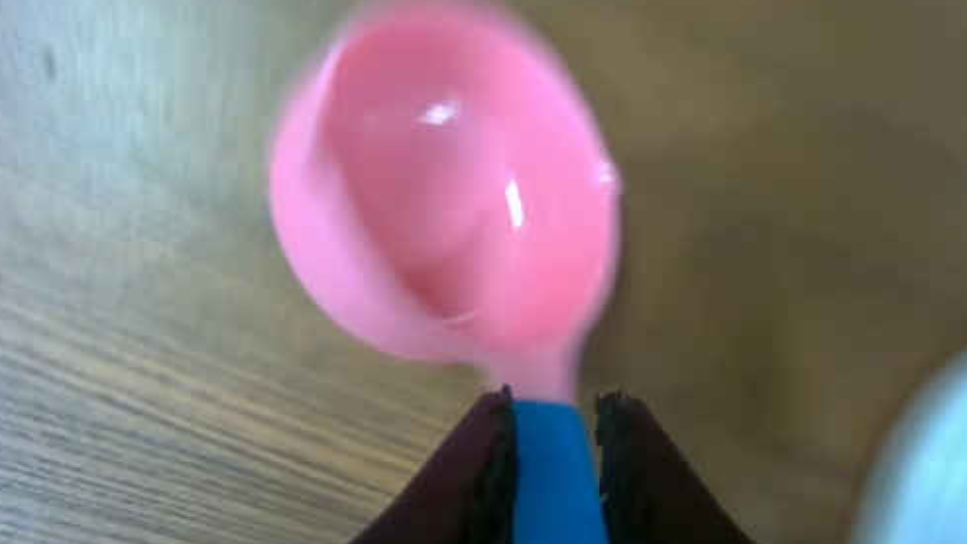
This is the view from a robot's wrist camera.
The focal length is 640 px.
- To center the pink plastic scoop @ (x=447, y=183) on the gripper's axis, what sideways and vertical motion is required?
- Left by 0.029m / up by 0.009m.
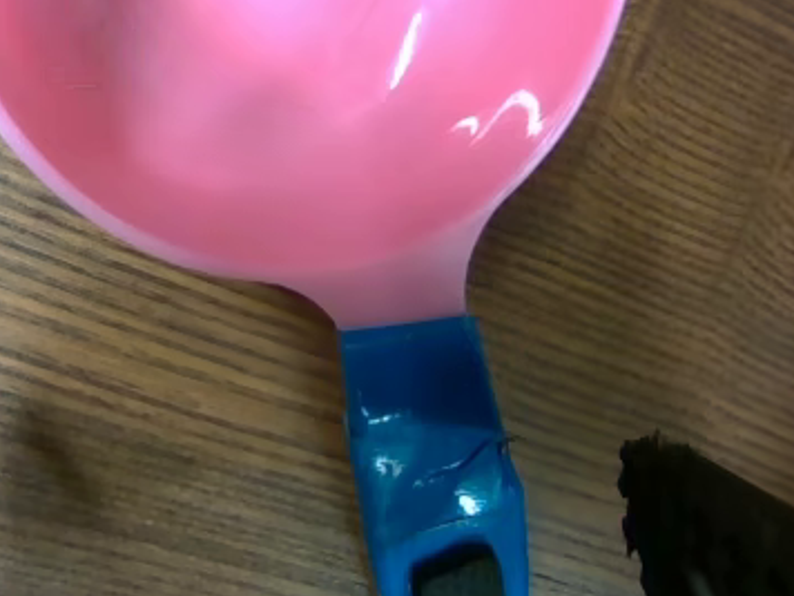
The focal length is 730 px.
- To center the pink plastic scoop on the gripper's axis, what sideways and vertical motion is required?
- Left by 0.006m / up by 0.053m.
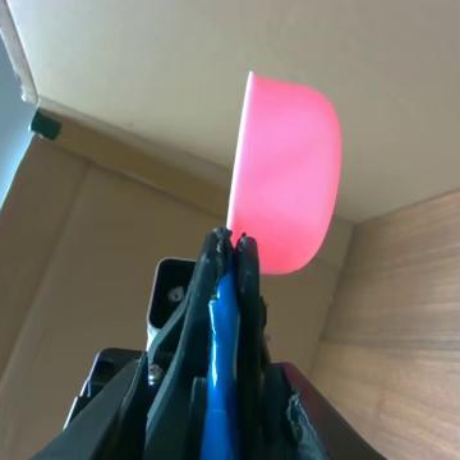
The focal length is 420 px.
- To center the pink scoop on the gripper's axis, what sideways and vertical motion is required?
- Right by 0.023m / up by 0.040m.
